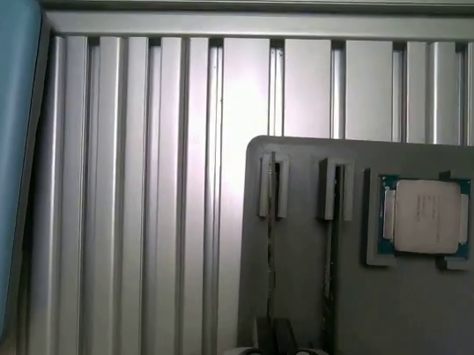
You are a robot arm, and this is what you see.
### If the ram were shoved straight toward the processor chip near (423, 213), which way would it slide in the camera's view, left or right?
Right.

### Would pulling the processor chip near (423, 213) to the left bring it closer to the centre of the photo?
Yes.

